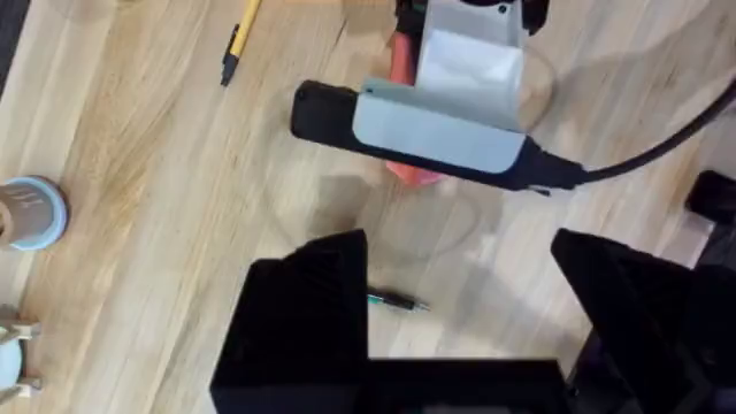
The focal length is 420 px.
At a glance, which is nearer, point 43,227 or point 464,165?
point 464,165

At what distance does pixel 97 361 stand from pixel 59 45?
0.353m

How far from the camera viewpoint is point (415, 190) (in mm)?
454

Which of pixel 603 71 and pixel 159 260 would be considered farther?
pixel 159 260

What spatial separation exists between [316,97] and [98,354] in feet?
1.481

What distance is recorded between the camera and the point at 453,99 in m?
0.226

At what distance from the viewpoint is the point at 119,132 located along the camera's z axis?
454mm

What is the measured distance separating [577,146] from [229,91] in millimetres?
376

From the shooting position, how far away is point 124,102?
451 millimetres

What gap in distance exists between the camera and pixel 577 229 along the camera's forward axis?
0.455m

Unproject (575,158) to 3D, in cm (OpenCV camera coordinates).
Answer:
(22.5, -5.7, 44.7)

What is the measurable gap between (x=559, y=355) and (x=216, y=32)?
0.514m

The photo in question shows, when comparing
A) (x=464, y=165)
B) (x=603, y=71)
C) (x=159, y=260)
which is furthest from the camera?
(x=159, y=260)

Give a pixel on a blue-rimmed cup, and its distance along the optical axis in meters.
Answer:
[28, 213], 0.420 meters

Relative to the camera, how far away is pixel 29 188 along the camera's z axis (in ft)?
1.440

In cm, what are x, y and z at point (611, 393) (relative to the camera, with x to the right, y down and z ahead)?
(25.4, 18.8, 43.2)

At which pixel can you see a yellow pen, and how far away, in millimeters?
(239,41), 434 millimeters

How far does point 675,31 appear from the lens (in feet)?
1.414

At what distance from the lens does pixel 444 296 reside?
466 millimetres
